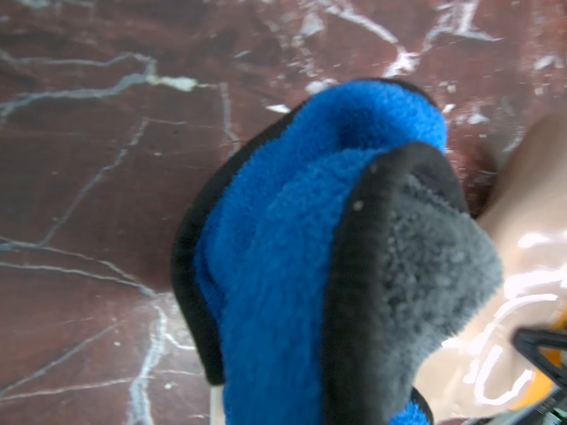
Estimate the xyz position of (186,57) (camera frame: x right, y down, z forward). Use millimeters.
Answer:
(-47, -71, 121)

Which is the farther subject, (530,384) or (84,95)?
(530,384)

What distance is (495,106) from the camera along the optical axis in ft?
0.654

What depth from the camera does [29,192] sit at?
0.361ft

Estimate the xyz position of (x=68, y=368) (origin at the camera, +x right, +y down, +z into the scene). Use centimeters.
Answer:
(-10.2, 7.0, 12.3)

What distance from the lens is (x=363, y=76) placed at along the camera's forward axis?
153 millimetres

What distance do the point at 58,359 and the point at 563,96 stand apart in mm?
468

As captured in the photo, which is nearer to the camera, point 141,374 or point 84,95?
point 84,95

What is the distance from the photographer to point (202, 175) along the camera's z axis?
0.130 m

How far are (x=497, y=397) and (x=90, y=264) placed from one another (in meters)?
0.312

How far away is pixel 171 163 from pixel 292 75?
8.1 cm

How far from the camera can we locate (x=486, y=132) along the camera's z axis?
200mm

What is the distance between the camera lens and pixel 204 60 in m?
0.123

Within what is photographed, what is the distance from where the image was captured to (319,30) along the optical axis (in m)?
0.139

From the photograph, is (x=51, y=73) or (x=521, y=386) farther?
(x=521, y=386)

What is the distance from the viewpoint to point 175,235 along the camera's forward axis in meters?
0.123

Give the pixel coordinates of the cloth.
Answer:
[297,239]

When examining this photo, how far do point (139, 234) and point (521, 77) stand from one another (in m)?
0.335
